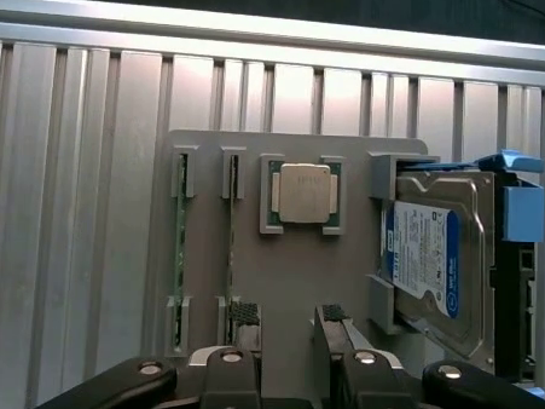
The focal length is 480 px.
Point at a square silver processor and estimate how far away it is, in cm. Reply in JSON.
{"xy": [305, 184], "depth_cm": 35.3}
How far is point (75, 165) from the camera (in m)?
0.356
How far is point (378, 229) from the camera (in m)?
0.372
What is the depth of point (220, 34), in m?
0.377
